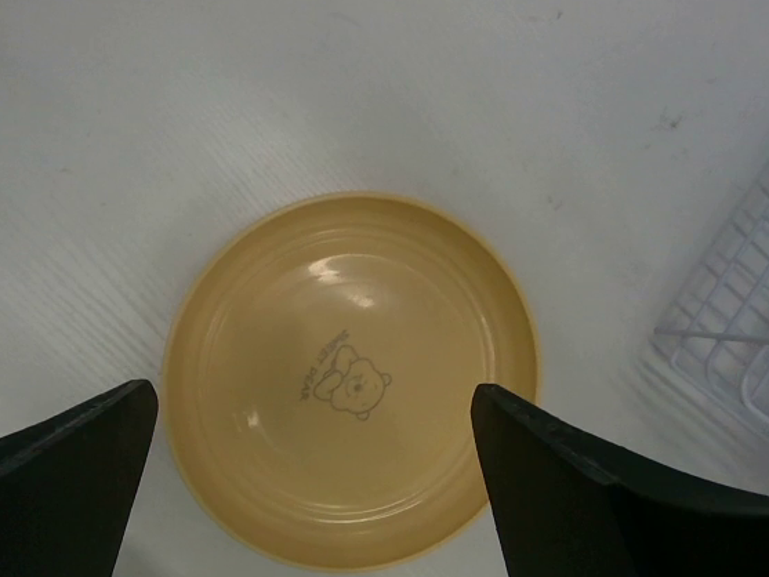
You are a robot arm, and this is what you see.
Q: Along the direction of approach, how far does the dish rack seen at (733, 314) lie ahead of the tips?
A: 14.0 centimeters.
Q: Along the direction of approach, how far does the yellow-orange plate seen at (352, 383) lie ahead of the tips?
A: 8.4 centimeters.
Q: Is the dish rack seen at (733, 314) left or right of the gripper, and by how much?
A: 25.6 centimeters to the right.
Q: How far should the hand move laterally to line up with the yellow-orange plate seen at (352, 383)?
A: 1.5 centimeters to the right.
